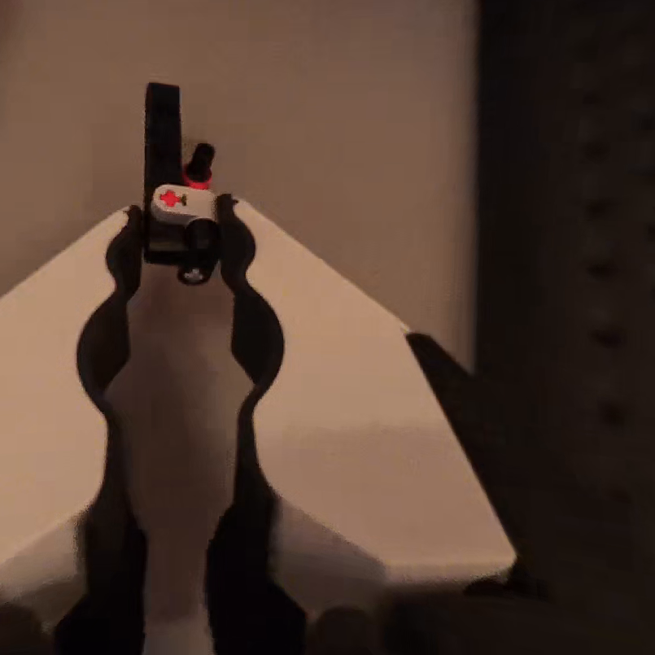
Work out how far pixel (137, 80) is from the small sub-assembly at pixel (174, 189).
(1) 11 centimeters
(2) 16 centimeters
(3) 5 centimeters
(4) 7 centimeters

4

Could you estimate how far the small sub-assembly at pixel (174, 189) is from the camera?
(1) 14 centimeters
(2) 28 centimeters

1

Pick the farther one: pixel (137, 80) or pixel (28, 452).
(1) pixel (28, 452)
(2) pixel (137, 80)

2

